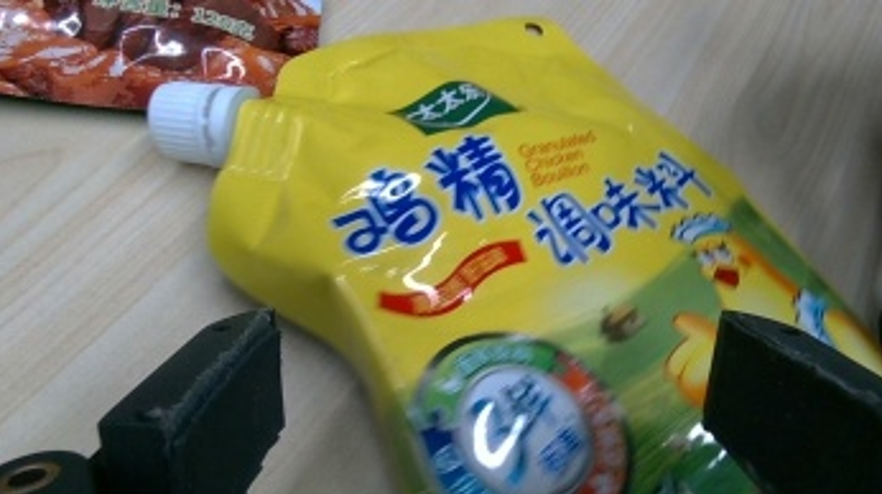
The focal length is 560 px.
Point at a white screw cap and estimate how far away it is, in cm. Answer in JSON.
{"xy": [197, 120], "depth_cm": 13.6}
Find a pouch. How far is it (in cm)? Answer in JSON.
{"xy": [518, 291], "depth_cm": 12.0}
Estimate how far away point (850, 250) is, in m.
0.176
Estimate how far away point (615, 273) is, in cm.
12.5
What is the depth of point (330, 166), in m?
0.125
